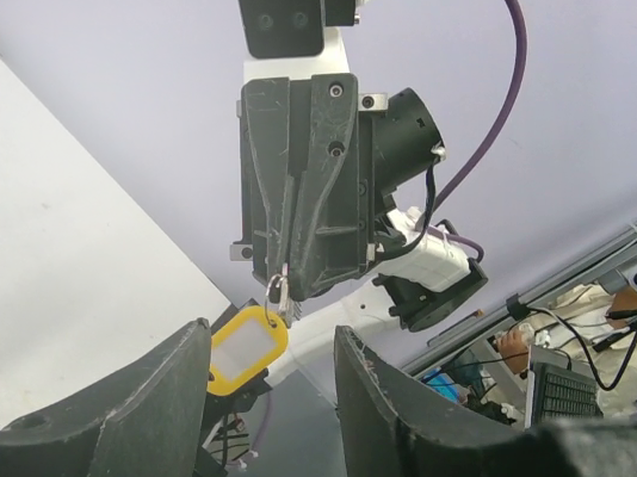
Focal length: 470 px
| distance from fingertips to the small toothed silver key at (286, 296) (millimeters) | 25 |
